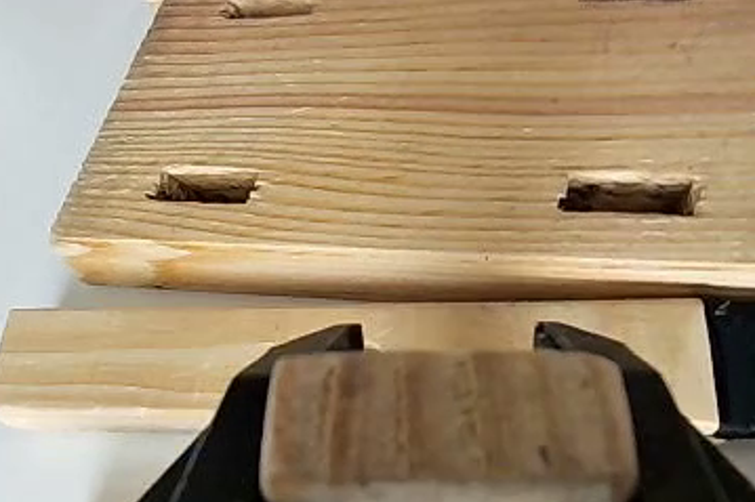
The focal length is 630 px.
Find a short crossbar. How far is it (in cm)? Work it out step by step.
Location: (449, 425)
Endpoints: (261, 490), (634, 490)
Span in the image = 634 - 261 = 373 px
Physical span ≈ 3.5 cm
Depth = focal length · physical span / span in the image = 630 · 3.5 / 373 = 5.9 cm
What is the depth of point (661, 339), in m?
0.157
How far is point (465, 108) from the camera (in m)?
0.194
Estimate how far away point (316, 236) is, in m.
0.182
